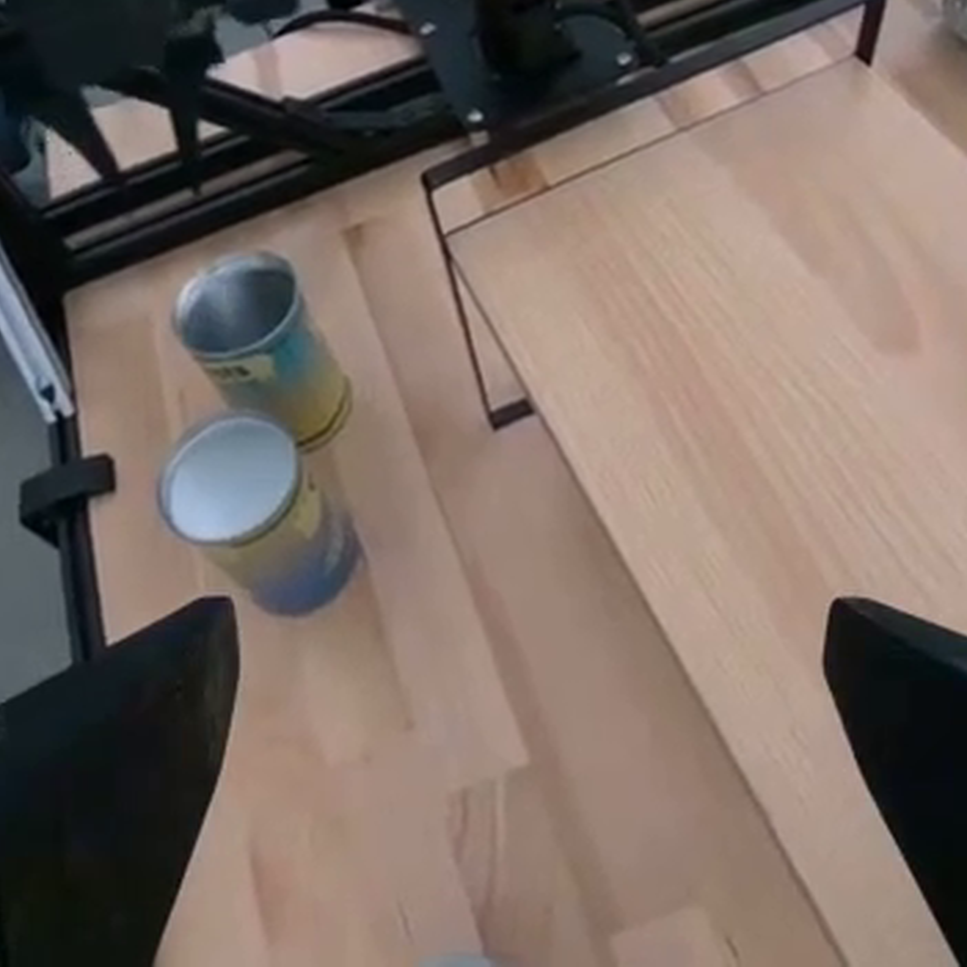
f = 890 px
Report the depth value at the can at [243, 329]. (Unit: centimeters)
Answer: 46.1
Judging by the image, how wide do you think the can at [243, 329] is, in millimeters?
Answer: 58
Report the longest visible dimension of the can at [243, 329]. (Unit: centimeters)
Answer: 11.2
